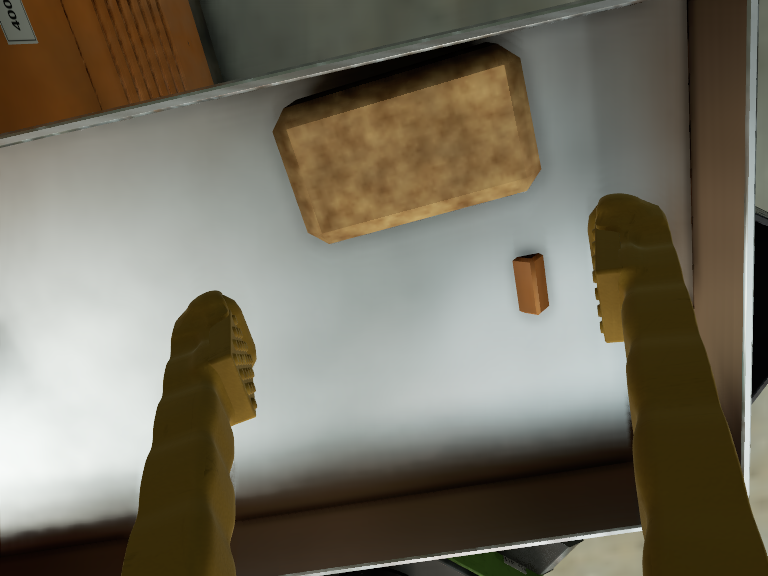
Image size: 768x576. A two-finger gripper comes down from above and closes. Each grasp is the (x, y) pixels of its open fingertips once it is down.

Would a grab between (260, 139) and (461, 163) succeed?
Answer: No

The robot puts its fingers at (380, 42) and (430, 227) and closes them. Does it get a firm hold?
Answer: Yes

